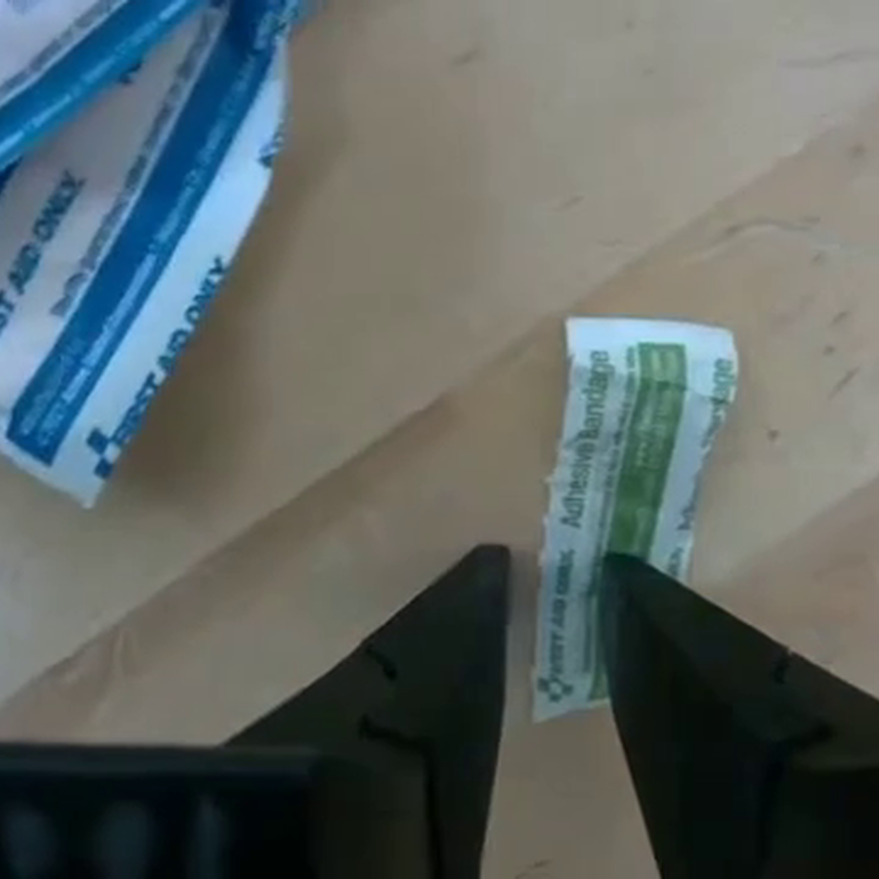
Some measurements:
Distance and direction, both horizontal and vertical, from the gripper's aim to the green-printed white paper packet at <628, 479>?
Roughly 0.011 m right and 0.017 m up.

